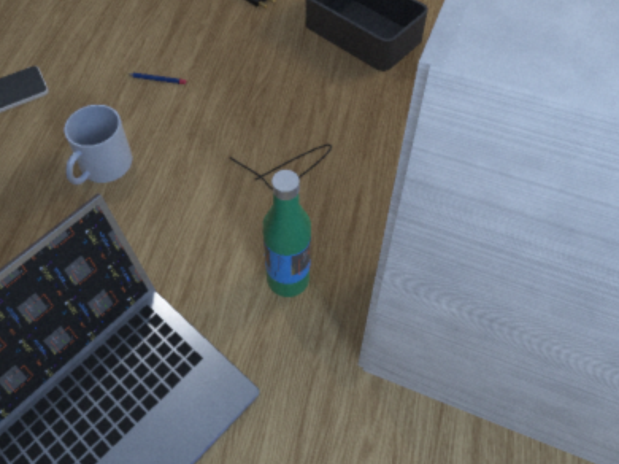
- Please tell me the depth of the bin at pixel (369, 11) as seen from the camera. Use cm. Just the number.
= 123
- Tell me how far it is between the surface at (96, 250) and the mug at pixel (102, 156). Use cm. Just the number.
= 22
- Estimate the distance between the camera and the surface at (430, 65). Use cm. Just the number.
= 42
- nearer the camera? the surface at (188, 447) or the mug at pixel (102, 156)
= surface at (188, 447)
